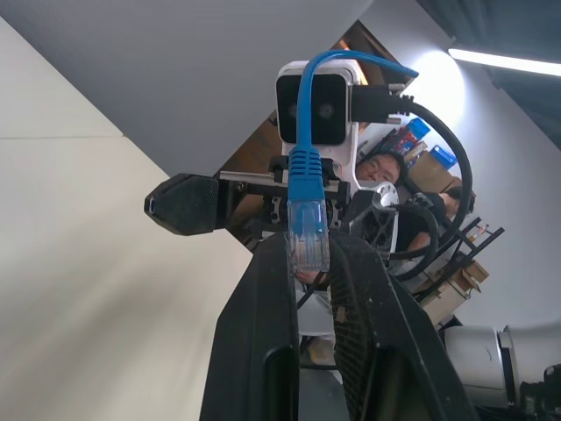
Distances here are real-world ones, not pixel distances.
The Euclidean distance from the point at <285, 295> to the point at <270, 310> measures 5 mm.
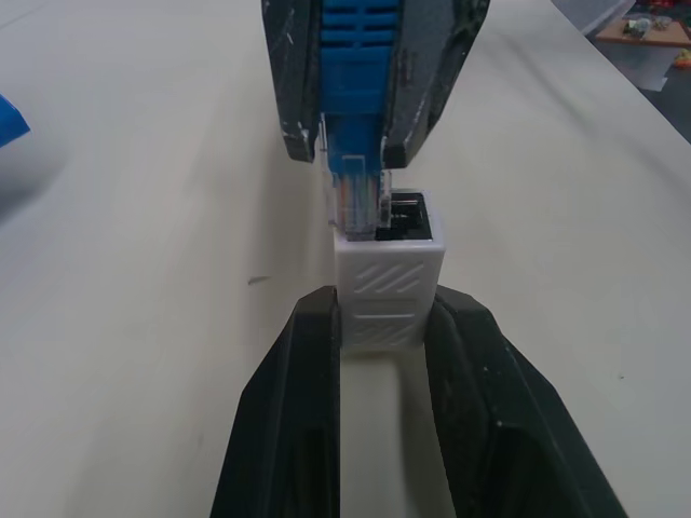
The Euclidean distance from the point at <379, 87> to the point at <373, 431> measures 77 mm.
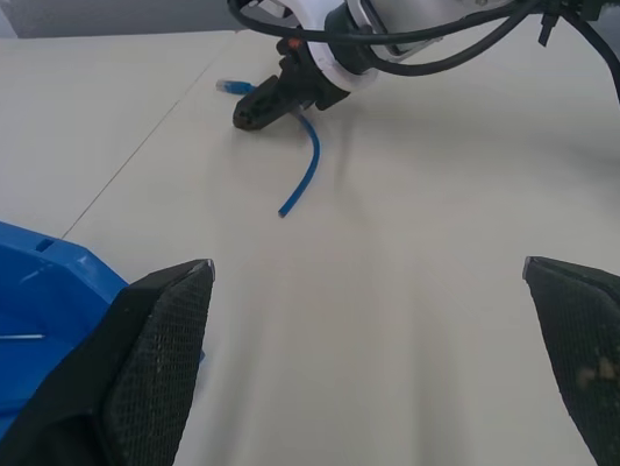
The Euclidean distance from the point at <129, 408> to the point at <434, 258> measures 235 mm.
